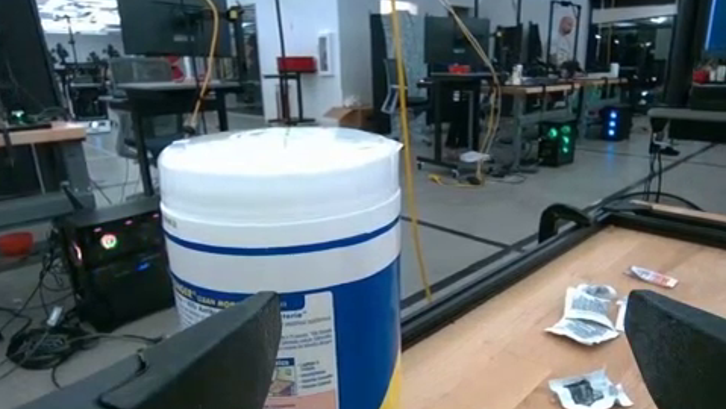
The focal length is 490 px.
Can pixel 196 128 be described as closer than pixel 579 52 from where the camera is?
Yes

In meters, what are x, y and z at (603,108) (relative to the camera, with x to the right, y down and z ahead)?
(2.722, -1.086, 5.348)

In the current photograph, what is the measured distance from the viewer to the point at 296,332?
0.637ft

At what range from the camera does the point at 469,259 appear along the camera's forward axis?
2.67m

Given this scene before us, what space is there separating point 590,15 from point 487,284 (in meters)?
5.98

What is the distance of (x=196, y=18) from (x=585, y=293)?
7.877ft

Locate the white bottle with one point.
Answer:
(288, 293)

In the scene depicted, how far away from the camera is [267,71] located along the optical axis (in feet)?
19.82

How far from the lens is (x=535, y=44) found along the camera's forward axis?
5175 mm

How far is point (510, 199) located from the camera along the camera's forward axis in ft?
12.34

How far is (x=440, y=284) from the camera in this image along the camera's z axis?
238.8 centimetres

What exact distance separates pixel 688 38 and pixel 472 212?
252.6 centimetres

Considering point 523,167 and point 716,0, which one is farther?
point 523,167

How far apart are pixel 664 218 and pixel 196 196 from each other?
754mm

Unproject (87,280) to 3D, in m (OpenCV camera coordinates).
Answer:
(-1.084, 0.305, 2.018)

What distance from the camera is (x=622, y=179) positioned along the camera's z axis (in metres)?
4.20

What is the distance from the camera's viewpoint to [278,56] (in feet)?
19.59

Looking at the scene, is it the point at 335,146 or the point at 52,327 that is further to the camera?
the point at 52,327
